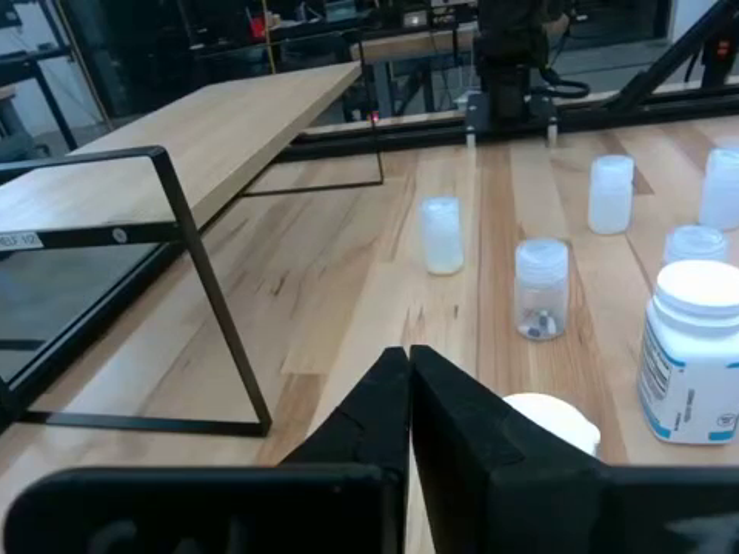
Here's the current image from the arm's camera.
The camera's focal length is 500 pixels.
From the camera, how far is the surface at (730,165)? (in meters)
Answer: ~0.392 meters
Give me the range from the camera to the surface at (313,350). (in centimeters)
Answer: ~37.4 centimeters
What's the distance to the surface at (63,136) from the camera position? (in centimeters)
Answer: ~359.5 centimeters
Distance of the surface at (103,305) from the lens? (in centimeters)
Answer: ~45.6 centimeters
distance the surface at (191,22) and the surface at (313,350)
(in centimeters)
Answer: ~370.4 centimeters
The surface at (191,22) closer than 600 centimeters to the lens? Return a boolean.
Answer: True
